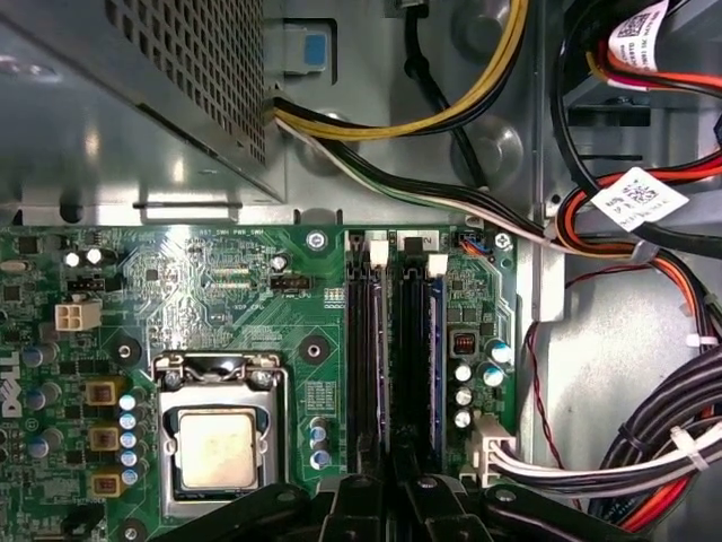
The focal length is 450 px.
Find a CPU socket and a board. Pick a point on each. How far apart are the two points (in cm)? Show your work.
CPU socket: pixel (221, 400), depth ≈ 17.4 cm
Board: pixel (192, 288), depth ≈ 17.6 cm
Offset across the image ≈ 4.5 cm
Depth offset = 17.6 - 17.4 = 0.2 cm
Straight-line distance = sqrt(offset across the image^2 + depth offset^2) = sqrt(4.5^2 + 0.2^2) = 4.5 cm
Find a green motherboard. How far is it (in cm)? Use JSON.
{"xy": [119, 451], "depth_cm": 17.6}
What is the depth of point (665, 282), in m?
0.195
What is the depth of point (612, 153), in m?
0.180
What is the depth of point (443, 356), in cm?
15.8
